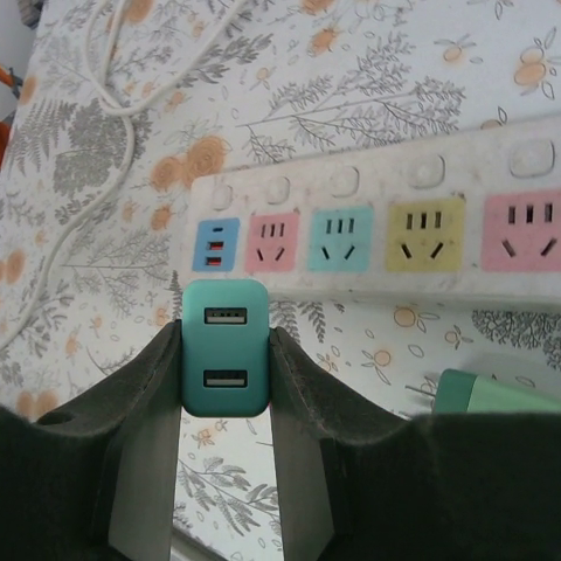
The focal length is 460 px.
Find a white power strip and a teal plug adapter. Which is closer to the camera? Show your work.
White power strip: at (483, 216), depth ≈ 19.5 cm
Teal plug adapter: at (226, 312), depth ≈ 13.3 cm
Compare the depths: 13.3 < 19.5
Closer to the camera: teal plug adapter
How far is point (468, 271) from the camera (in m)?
0.195
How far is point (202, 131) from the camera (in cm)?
36.3
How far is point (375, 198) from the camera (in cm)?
22.8
